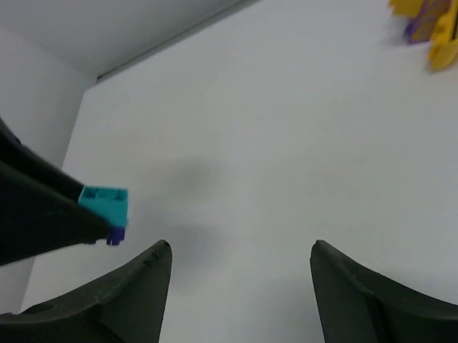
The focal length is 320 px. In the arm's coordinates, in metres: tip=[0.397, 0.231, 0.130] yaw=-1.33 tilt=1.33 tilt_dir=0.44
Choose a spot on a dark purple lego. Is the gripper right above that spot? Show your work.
Dark purple lego: pixel (419, 30)
Going straight down, the gripper lands at: (356, 286)
Offset right in the image ≈ 0.090 m
Offset up in the image ≈ 0.194 m
Image right, in the arm's axes = (cos(yaw), sin(yaw)) = (cos(-1.33), sin(-1.33)) = (0.238, -0.971)
Image up, in the arm's axes = (-sin(yaw), cos(yaw)) = (0.971, 0.238)
Move = offset right × image right + offset up × image up = 0.090 × (0.238, -0.971) + 0.194 × (0.971, 0.238) = (0.210, -0.041) m
Goal = tip + move = (0.397, 0.231) + (0.210, -0.041) = (0.607, 0.190) m
Length of the move = √(0.210² + (-0.041)²) = 0.214 m
Lined up (within 0.02 m)? 0.214 ≥ 0.02, so no
